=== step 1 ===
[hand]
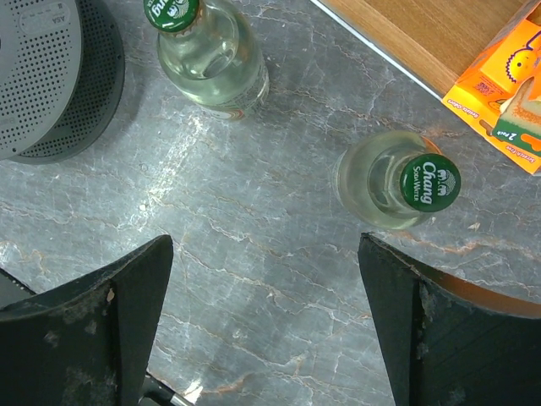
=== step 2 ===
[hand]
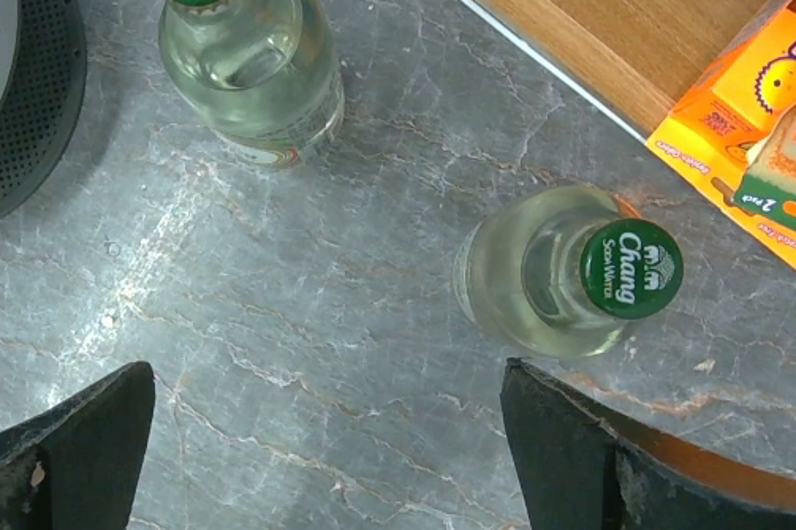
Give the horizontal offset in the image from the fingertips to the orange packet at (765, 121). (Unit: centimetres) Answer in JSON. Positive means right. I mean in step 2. {"right_cm": 19.1}
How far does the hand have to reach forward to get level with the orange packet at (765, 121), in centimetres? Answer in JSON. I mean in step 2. {"answer_cm": 14.6}
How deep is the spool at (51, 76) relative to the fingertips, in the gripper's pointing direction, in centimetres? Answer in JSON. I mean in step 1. {"answer_cm": 17.2}
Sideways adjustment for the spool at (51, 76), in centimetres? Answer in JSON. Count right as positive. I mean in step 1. {"right_cm": -17.4}
